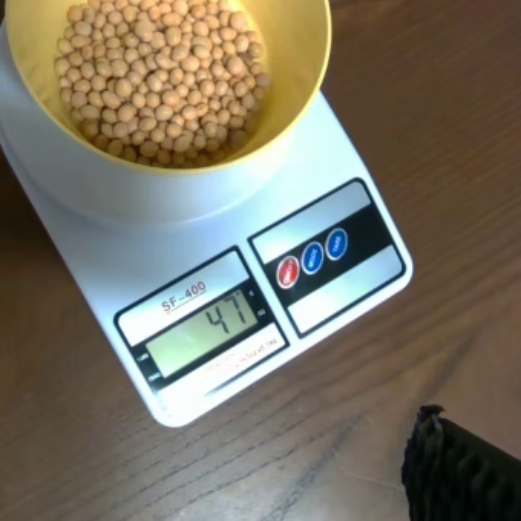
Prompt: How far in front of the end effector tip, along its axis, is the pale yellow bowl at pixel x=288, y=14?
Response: 16.1 centimetres in the pointing direction.

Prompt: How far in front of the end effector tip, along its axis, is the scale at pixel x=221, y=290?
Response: 13.6 centimetres in the pointing direction.

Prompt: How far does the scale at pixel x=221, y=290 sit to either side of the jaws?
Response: Maybe 1.5 centimetres right.

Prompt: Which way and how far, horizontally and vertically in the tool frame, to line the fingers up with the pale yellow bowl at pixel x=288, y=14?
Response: Shift 4.2 centimetres right and 7.7 centimetres up.

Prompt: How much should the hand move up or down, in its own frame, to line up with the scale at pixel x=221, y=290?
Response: It's 4.0 centimetres down.

